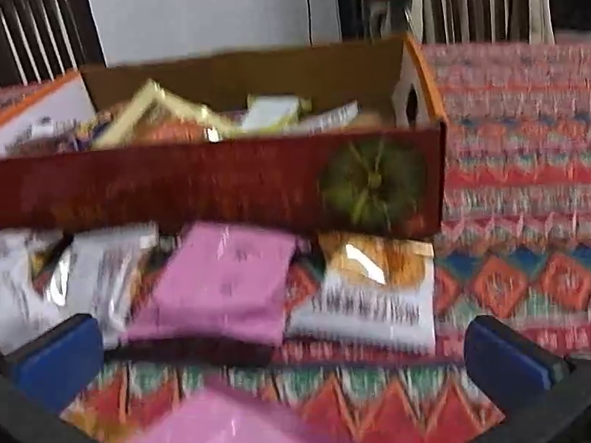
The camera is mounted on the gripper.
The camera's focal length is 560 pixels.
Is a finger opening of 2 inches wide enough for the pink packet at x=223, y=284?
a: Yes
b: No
b
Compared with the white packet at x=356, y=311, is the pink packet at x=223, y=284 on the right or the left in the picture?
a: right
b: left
b
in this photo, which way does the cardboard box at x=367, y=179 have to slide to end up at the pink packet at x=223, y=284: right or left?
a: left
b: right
a
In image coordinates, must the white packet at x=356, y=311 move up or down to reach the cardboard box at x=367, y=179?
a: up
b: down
a
